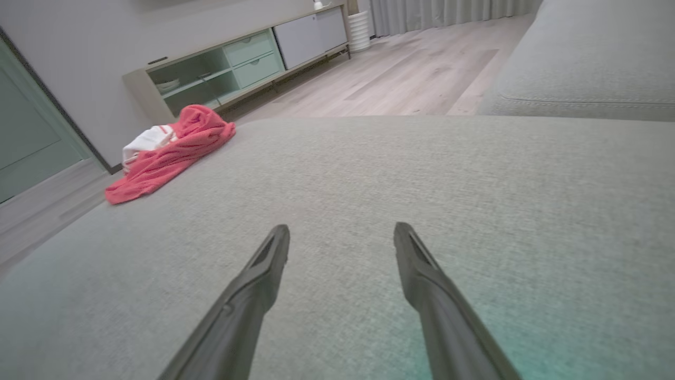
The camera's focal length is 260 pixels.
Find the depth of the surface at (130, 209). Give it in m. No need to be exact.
Approximately 0.30 meters.
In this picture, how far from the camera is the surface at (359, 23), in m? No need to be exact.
Approximately 2.75 meters.
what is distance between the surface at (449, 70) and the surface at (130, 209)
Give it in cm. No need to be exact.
Approximately 184 centimeters.
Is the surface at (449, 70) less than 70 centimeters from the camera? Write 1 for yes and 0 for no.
0
